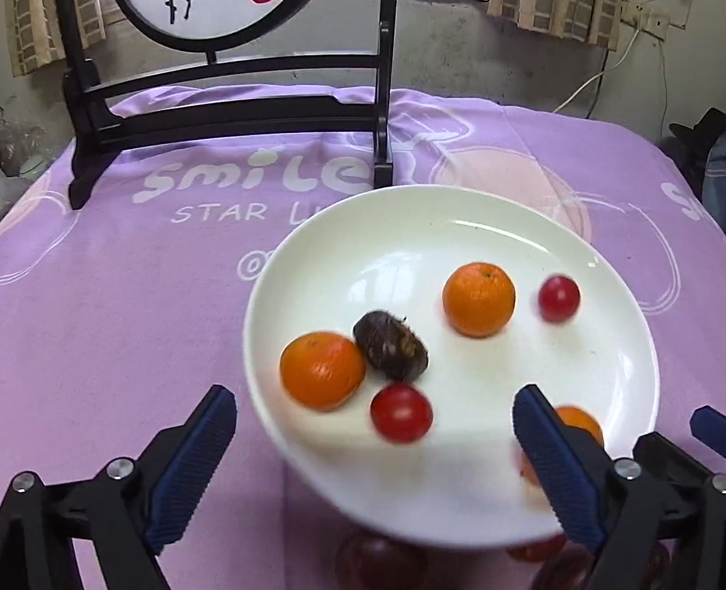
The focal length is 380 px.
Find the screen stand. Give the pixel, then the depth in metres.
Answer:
(230, 110), 0.351 metres

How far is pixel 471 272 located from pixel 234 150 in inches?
11.67

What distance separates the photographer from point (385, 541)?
0.133m

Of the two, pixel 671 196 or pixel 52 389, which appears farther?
pixel 671 196

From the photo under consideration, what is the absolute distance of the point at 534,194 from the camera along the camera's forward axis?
0.330m

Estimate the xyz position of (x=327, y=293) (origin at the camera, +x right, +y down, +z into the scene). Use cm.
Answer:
(-2.3, -0.1, 25.0)

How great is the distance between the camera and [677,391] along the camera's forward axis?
0.665 ft

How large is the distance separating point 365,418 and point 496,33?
39.21 inches

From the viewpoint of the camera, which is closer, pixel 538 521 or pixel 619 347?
pixel 538 521

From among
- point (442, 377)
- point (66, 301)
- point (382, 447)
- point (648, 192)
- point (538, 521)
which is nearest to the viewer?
point (538, 521)

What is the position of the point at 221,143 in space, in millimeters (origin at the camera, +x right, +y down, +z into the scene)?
(-160, -169, 387)

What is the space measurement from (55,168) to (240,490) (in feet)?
1.566

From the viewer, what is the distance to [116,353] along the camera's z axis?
0.721 feet

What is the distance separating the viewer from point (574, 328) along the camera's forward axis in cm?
23.9

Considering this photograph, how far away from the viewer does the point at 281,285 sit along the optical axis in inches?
9.12

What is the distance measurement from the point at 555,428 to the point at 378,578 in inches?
3.90

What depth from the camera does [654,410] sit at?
0.166m

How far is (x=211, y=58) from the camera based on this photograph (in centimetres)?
30.3
